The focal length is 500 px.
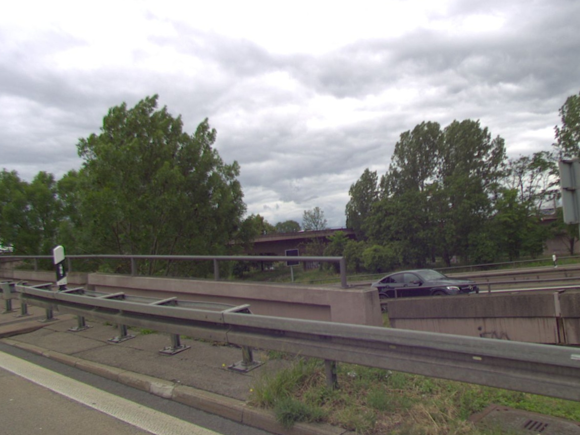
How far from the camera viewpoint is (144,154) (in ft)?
49.1

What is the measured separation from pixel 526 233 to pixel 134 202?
183 feet

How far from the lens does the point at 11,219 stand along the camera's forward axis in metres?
27.8

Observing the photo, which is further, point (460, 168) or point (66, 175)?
point (460, 168)

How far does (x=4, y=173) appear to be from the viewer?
2963cm

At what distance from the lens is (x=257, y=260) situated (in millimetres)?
6610

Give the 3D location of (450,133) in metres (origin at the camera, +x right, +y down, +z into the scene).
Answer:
(25.37, -12.88, 77.73)

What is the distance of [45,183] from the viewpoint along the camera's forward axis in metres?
30.0

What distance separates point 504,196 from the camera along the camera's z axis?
199ft

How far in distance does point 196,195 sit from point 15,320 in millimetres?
7859

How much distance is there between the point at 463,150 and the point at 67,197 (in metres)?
59.2

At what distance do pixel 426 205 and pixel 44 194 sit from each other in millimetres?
49756

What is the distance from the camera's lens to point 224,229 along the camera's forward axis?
56.7 feet

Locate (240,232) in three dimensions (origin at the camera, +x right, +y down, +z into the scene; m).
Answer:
(-1.68, 0.53, 17.74)

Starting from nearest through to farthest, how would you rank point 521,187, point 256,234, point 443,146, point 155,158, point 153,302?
point 153,302 → point 155,158 → point 256,234 → point 521,187 → point 443,146

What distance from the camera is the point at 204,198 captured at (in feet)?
51.0

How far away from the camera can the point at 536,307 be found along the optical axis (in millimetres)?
11876

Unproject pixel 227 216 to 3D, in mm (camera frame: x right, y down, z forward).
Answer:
(-1937, -36, 16129)

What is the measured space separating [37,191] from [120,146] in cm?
1626

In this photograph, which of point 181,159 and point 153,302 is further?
point 181,159

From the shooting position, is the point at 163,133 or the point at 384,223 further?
the point at 384,223

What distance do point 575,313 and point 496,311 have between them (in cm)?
198

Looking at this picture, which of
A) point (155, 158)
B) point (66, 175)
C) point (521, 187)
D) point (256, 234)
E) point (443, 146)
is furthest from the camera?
point (443, 146)
